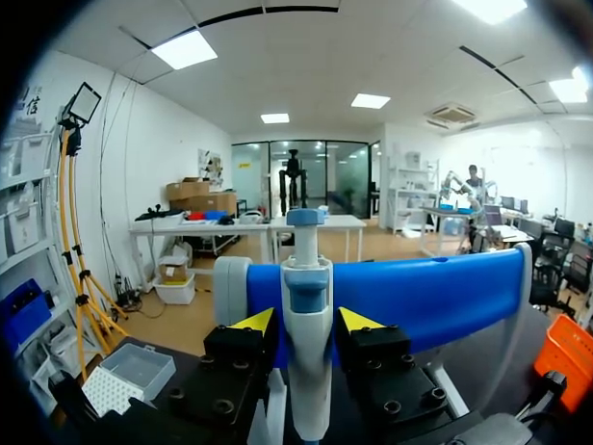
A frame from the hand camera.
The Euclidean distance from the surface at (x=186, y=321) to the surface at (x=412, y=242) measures 3.8m.
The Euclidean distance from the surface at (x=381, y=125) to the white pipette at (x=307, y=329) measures 5.2m.
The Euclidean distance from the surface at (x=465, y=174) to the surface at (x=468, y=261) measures 5.8m.
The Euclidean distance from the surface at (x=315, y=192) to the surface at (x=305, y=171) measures 2.8m.
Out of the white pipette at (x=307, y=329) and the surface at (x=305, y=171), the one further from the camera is the surface at (x=305, y=171).
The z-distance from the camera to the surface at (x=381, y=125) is 4.2m.
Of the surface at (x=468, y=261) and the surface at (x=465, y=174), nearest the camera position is the surface at (x=468, y=261).
